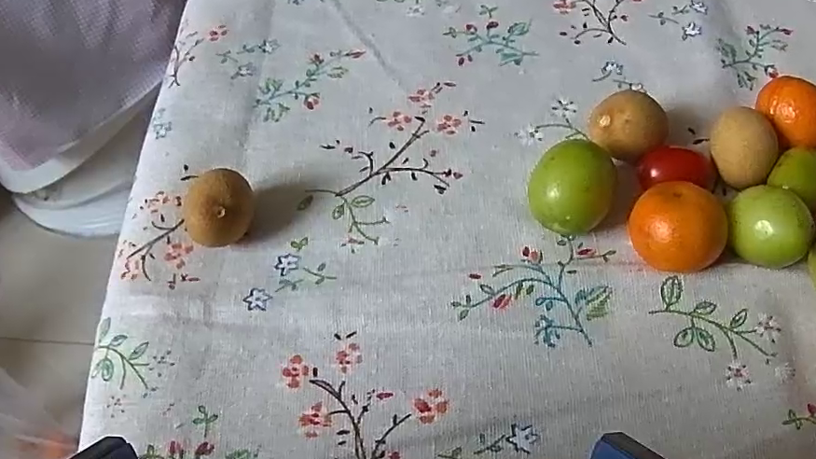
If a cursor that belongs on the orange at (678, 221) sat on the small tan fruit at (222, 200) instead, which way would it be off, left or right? Left
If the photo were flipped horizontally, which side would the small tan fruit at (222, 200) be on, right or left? Right
